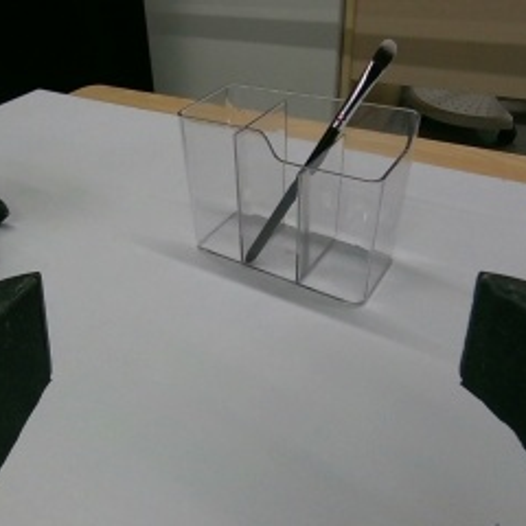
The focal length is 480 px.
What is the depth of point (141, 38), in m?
1.57
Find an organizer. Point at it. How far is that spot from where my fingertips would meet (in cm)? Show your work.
Where the fingertips would meet: pixel (248, 290), depth ~ 11.2 cm
Organizer: pixel (253, 169), depth ~ 27.3 cm
Ahead = object depth - fingertip depth = 27.3 - 11.2 = 16.1 cm
Right of the fingertips ~ 1.5 cm
Down from the fingertips ~ -6.0 cm
Distance = sqrt(ahead**2 + right**2 + down**2) = sqrt(16.1**2 + 1.5**2 + (-6.0)**2) = 17.2 cm
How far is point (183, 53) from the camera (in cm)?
174.5
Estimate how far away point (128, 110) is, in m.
0.59
